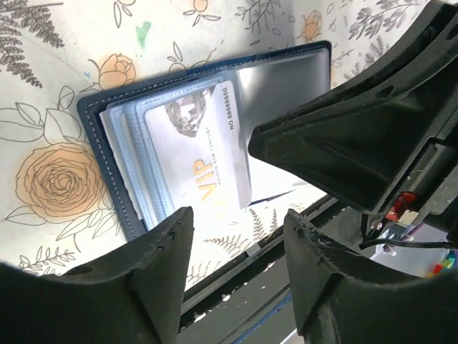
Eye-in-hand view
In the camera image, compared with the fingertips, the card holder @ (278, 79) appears higher.
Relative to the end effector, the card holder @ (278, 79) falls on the right.
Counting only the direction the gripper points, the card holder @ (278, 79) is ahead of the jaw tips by 0.081 metres.
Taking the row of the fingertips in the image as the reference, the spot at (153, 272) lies below it.
